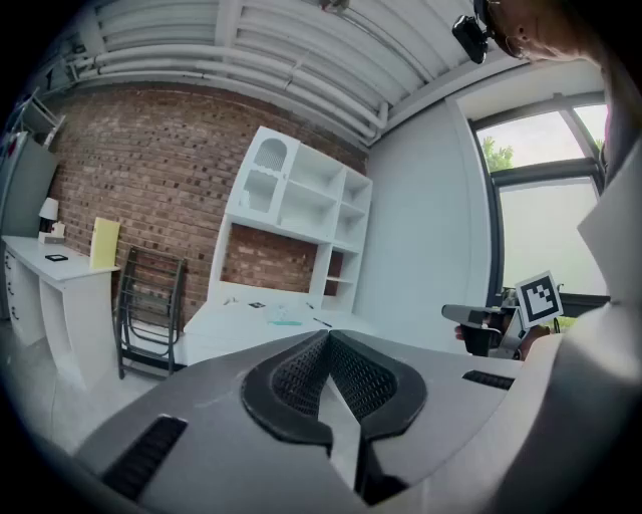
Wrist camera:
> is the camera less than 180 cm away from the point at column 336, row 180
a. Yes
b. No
a
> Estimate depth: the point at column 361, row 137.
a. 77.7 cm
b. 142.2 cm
b
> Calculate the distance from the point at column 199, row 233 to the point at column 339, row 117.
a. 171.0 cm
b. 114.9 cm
a
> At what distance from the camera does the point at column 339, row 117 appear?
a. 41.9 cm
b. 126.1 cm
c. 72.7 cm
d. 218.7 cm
b
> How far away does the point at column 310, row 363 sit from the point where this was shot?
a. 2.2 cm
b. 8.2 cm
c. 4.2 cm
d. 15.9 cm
b
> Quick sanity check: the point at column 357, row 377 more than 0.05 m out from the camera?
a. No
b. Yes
b
